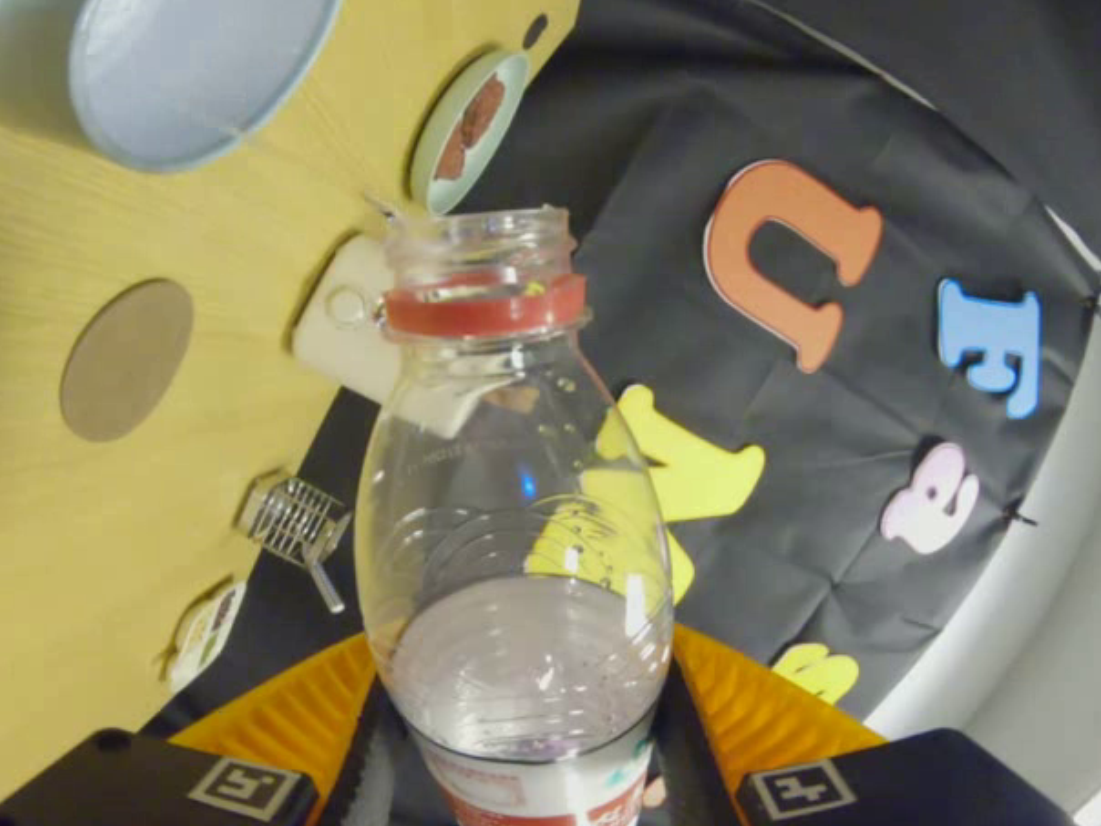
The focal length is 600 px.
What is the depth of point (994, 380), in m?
0.987
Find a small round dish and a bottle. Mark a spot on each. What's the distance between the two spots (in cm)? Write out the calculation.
Small round dish: at (442, 190), depth: about 62.8 cm
Bottle: at (514, 588), depth: about 9.3 cm
Gap in the image plane: about 31.6 cm
Depth gap = 62.8 - 9.3 = 53.5 cm
Straight-line distance = sqrt(gap in the image plane^2 + depth gap^2) = sqrt(31.6^2 + 53.5^2) = 62.1 cm
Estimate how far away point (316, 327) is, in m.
0.457
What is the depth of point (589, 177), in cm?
82.0
